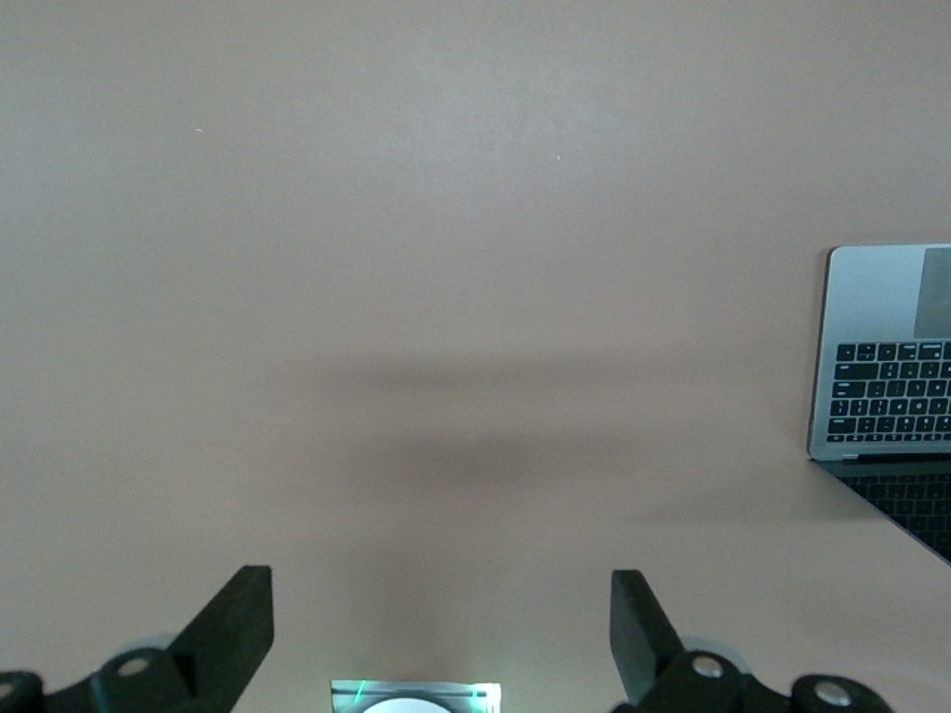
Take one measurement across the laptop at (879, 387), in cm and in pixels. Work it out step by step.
Real size ≈ 23.5 cm
Edge pixels: (879, 245), (879, 508)
Size in the image = 508 - 245 = 263 px
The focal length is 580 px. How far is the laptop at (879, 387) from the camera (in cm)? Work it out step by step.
Distance from the camera = focal length · real size / size in the image = 580 · 23.5 / 263 = 51.8 cm
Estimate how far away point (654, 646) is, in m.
0.114
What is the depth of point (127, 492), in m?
0.608
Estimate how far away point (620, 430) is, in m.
0.573
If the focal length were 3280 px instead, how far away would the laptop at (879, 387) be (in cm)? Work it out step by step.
Distance from the camera = focal length · real size / size in the image = 3280 · 23.5 / 263 = 293.1 cm
